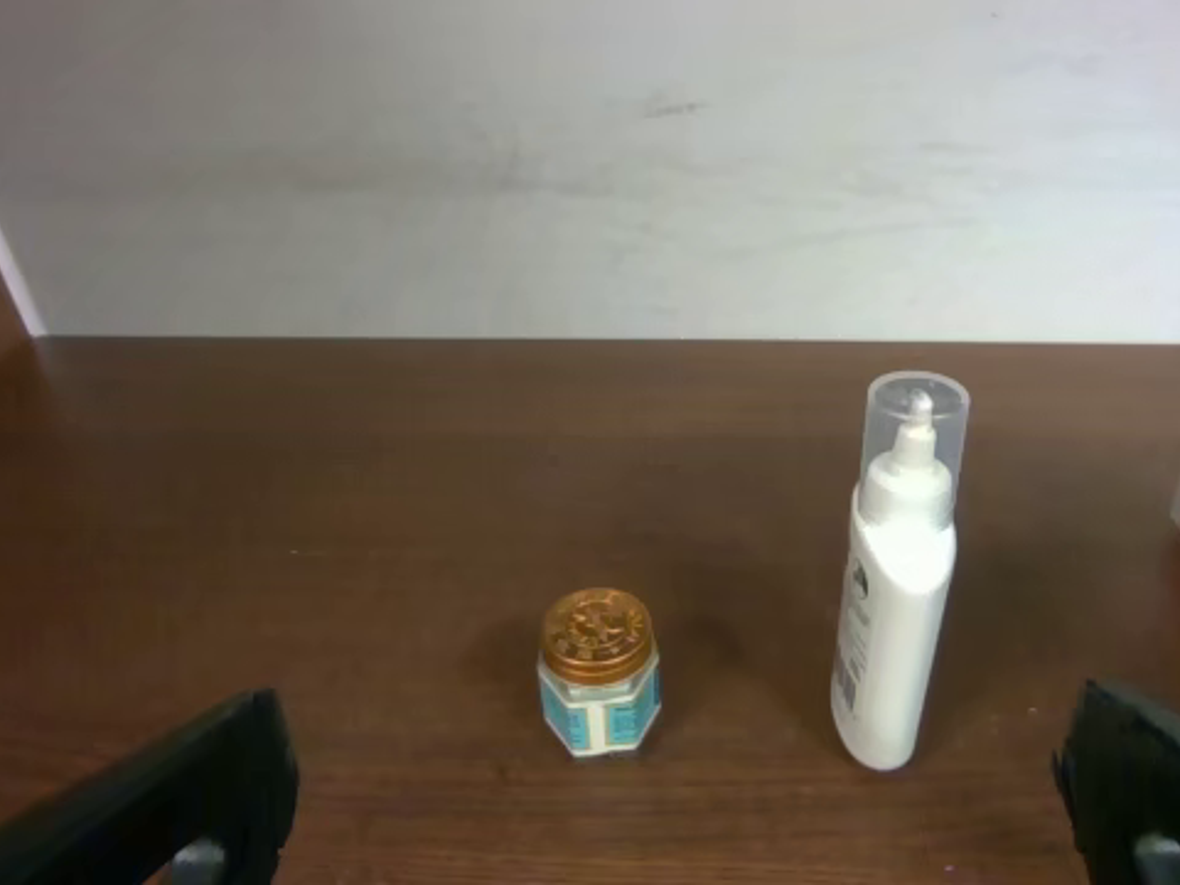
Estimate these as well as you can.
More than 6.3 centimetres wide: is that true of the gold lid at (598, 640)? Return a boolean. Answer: False
